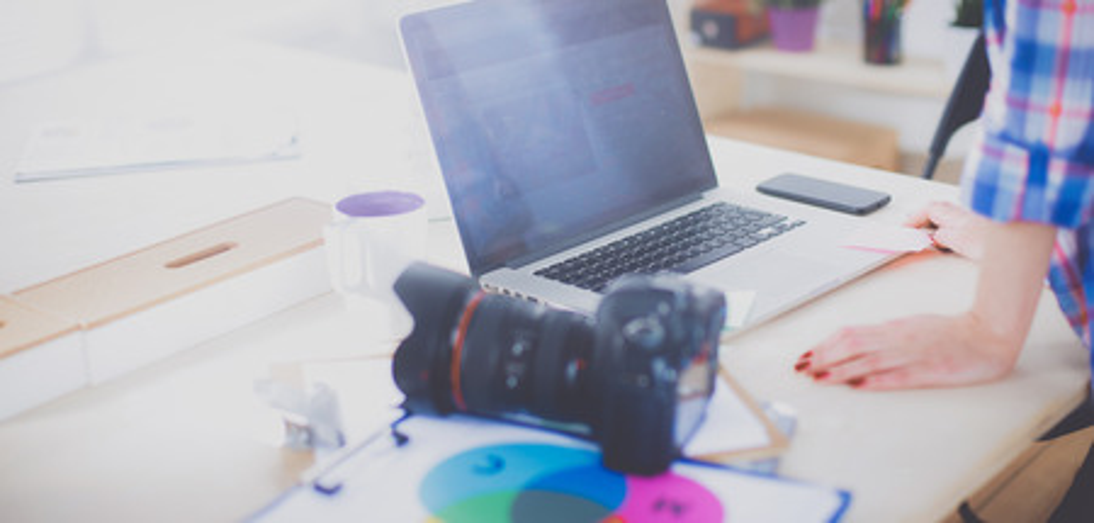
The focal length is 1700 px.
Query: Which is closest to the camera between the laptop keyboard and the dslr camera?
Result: the dslr camera
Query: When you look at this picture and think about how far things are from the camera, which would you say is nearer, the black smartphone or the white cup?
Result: the white cup
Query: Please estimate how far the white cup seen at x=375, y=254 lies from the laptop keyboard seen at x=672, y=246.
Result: 0.9ft
